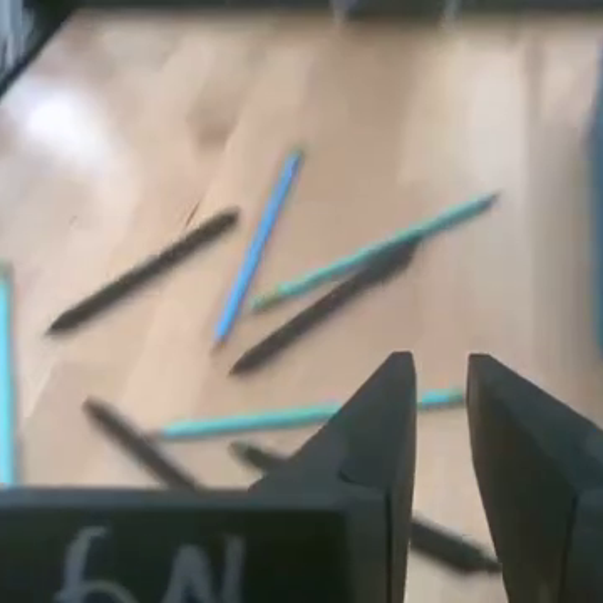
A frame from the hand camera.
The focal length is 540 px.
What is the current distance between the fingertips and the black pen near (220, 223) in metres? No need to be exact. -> 0.30 meters
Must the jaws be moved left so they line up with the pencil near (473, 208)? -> no
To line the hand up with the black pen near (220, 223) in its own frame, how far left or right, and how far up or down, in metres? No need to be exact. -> 0.12 meters left, 0.03 meters down
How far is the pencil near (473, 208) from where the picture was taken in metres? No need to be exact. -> 0.38 meters
